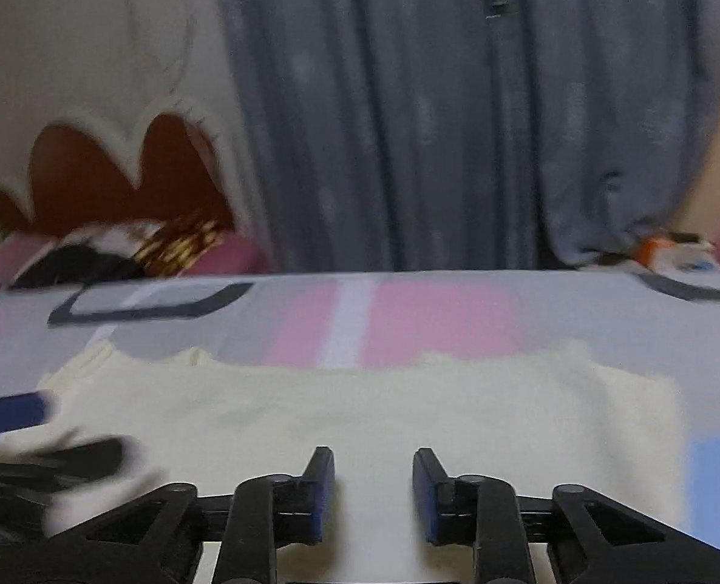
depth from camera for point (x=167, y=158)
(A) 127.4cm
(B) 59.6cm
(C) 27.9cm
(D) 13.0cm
(A)

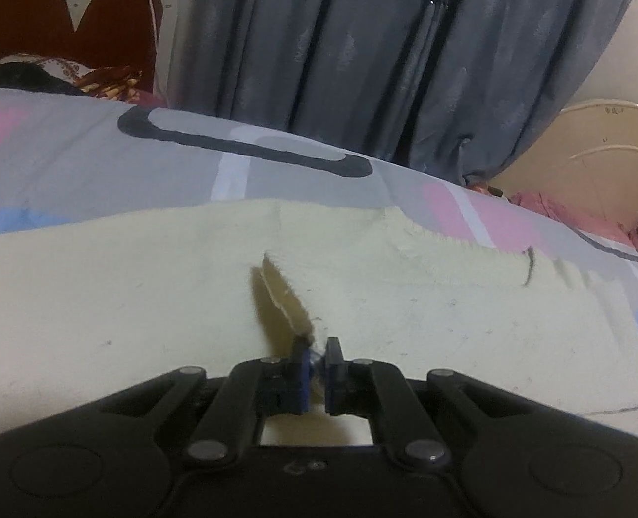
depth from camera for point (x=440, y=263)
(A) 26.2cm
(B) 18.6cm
(A)

